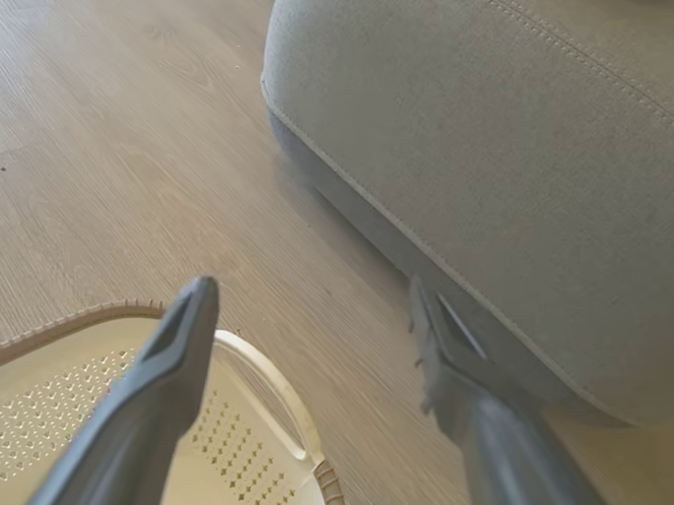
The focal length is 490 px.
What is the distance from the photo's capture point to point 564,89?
1.179 ft

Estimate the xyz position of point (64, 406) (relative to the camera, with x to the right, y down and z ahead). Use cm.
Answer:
(-19.6, 11.1, 34.4)

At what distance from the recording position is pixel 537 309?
0.44 meters

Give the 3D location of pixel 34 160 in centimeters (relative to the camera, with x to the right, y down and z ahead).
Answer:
(-36.2, -11.0, 56.0)

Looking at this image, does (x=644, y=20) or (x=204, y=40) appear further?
(x=204, y=40)

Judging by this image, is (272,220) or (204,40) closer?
(272,220)

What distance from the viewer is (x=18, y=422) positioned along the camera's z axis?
0.32 m

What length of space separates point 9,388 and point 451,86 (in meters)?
0.40

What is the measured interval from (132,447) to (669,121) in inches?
15.38

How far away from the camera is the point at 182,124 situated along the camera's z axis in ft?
2.22

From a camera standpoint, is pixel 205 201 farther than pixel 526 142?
Yes

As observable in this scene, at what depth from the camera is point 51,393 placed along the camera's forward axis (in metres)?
0.33

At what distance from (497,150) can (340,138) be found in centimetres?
17.3

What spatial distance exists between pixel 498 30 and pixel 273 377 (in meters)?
0.31

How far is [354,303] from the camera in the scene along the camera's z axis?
0.58 metres

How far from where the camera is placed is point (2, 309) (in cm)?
44.9

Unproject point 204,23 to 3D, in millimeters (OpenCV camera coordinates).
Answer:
(-244, -421, 857)

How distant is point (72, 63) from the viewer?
68.3cm

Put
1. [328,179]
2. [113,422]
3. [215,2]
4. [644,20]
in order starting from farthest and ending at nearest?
[215,2], [328,179], [644,20], [113,422]

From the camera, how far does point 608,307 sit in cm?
39.5

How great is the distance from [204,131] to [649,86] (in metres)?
0.54

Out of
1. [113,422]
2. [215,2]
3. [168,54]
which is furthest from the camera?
[215,2]

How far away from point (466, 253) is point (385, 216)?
0.315 ft
